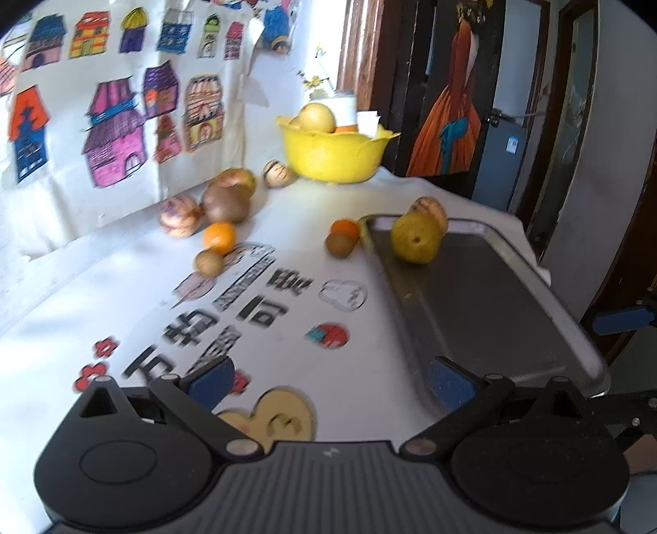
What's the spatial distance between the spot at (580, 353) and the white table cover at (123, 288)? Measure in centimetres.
44.1
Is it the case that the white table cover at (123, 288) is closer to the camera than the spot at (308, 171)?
Yes
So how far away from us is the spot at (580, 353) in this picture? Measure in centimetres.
21.6
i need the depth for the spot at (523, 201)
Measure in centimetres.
203.0
